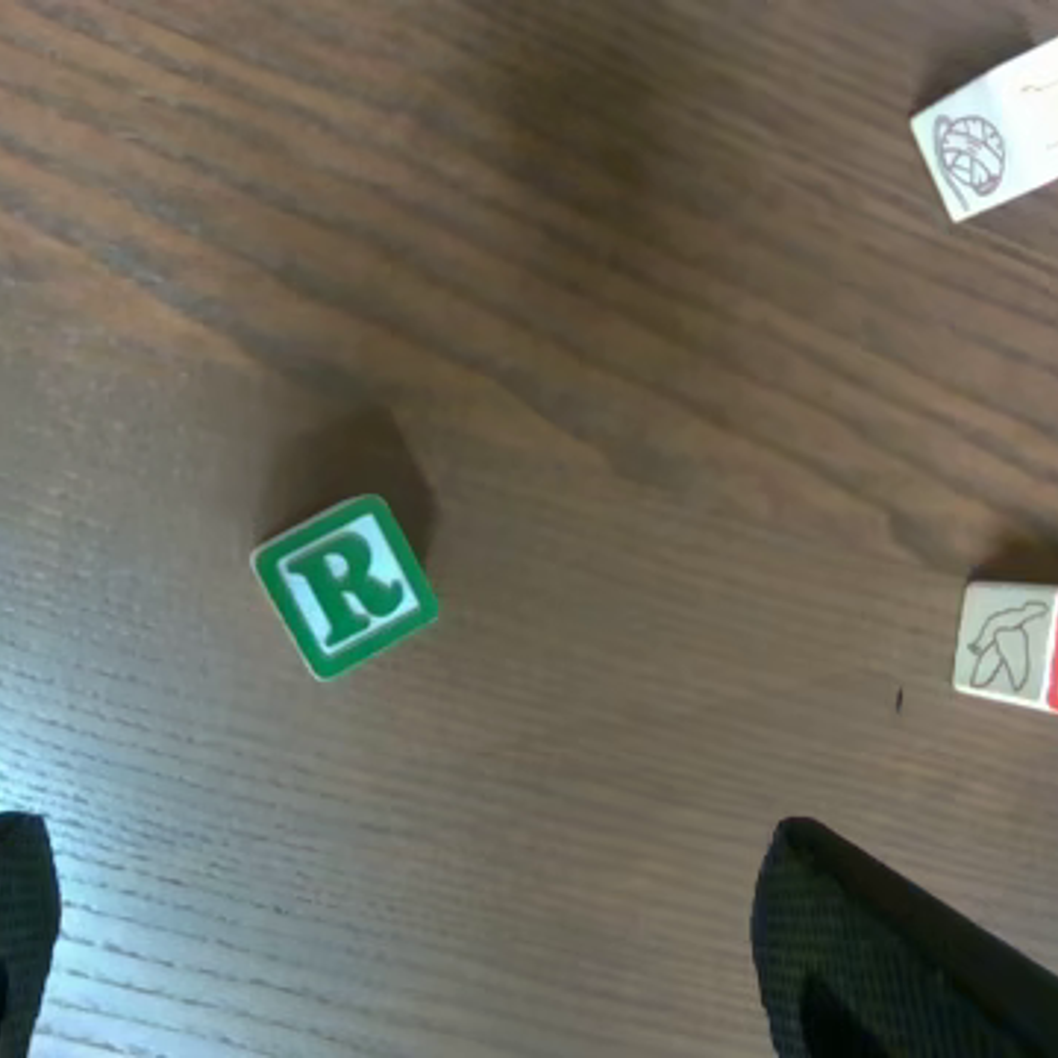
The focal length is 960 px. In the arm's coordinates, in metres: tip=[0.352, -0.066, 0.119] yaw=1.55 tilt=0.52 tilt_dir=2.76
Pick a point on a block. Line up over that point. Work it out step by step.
Block: pixel (342, 574)
Going straight down, the gripper lands at: (283, 691)
Offset right in the image ~ 0.008 m
Offset up in the image ~ 0.027 m
Image right, in the arm's axes = (cos(yaw), sin(yaw)) = (cos(1.55), sin(1.55)) = (0.021, 1.000)
Image up, in the arm's axes = (-sin(yaw), cos(yaw)) = (-1.000, 0.021)
Move = offset right * image right + offset up * image up = 0.008 * (0.021, 1.000) + 0.027 * (-1.000, 0.021) = (-0.027, 0.009) m
New position = tip + move = (0.352, -0.066) + (-0.027, 0.009) = (0.325, -0.057) m
Distance to move = sqrt((-0.027)**2 + 0.009**2) = 0.028 m
Lined up already (within 0.02 m)? 0.028 >= 0.02, so no
